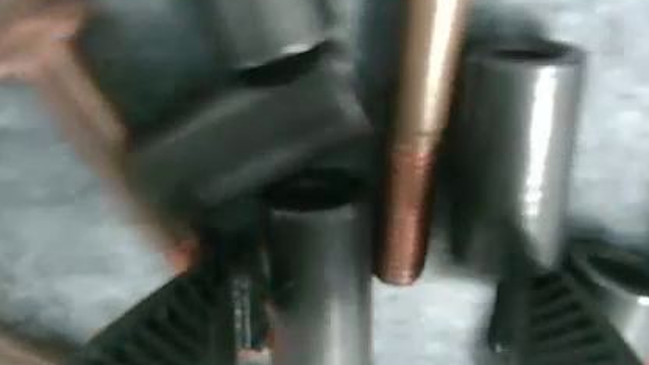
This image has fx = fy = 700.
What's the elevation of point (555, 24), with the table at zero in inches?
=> 0.0 inches
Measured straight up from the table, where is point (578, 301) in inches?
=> 0.6 inches
